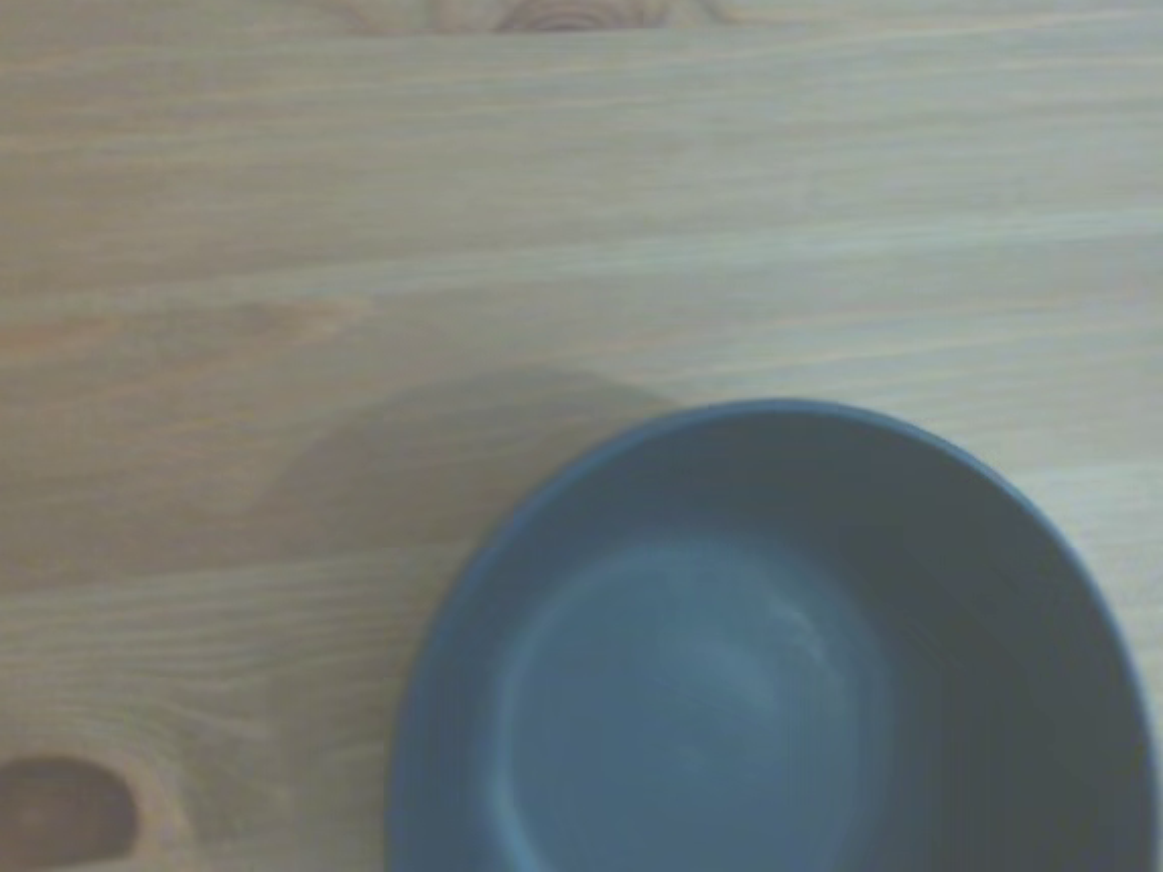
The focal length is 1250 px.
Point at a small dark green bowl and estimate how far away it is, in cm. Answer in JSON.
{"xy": [778, 647], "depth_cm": 23.6}
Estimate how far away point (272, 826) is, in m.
0.222
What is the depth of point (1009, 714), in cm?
21.9
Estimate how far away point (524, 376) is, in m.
0.235
